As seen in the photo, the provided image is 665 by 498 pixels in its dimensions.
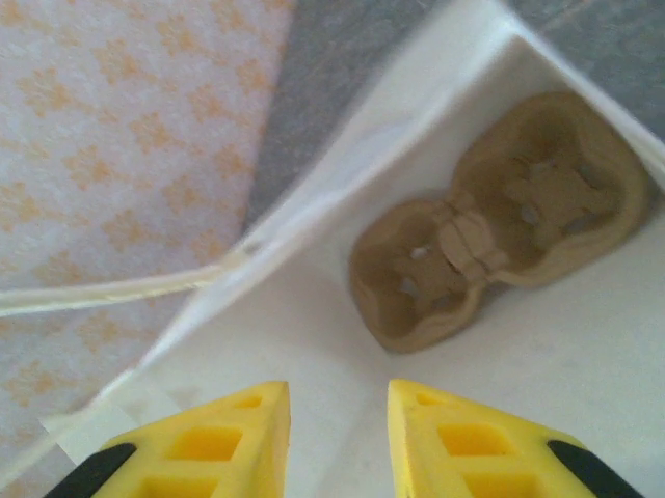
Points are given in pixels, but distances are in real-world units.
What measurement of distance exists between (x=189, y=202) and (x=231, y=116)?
0.501 feet

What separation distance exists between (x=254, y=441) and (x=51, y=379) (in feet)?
1.98

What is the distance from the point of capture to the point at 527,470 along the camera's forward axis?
0.06 metres

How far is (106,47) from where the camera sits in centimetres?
51.8

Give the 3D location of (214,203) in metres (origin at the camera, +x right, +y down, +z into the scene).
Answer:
(-0.195, -0.067, 0.646)

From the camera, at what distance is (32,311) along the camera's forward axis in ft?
1.65

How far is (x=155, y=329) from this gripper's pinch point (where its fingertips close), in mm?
591

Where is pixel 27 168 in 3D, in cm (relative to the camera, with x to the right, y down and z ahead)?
(-36.9, -9.2, 48.0)

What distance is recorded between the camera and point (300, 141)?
22.38 inches

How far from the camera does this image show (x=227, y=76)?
63.1 cm

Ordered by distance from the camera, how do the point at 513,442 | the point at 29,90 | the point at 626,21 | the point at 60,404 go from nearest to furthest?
1. the point at 513,442
2. the point at 626,21
3. the point at 29,90
4. the point at 60,404

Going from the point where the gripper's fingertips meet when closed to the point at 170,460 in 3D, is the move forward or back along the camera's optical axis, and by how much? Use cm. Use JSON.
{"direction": "back", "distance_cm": 3.3}

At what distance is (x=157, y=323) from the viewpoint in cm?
61.1

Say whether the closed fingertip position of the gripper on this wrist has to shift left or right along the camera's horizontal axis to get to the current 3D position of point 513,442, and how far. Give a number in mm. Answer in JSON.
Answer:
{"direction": "right", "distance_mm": 28}

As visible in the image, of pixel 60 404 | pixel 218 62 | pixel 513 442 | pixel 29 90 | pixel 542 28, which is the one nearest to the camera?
pixel 513 442

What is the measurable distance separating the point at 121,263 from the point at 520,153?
0.52 m

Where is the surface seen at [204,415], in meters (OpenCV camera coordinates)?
(-0.024, 0.031, 0.073)

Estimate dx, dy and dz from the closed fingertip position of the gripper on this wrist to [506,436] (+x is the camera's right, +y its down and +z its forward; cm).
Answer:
(2.8, -0.4, -2.7)

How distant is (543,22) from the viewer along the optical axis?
13.43 inches

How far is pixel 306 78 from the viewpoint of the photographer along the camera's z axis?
1.938 feet

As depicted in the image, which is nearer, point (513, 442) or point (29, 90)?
point (513, 442)

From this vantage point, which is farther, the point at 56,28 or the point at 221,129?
the point at 221,129

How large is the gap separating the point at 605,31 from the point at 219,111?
50.7 centimetres

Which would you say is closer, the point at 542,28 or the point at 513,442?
the point at 513,442

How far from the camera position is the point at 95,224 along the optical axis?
53.7 centimetres

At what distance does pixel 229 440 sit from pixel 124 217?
1.861 ft

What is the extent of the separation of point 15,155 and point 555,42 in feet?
1.89
